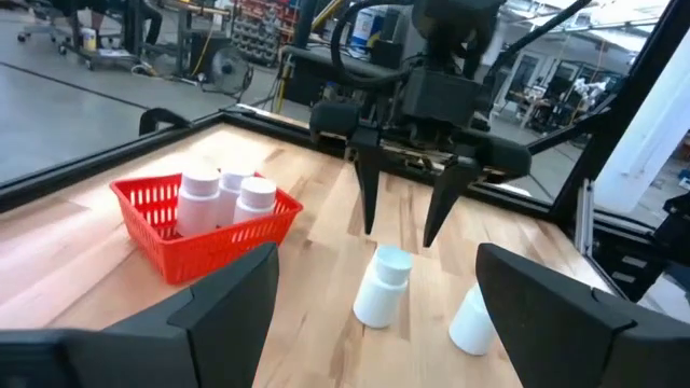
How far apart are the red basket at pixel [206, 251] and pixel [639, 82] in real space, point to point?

731 mm.

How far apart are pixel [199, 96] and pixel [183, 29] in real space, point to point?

839 mm.

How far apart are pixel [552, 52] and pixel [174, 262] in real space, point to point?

4418 mm.

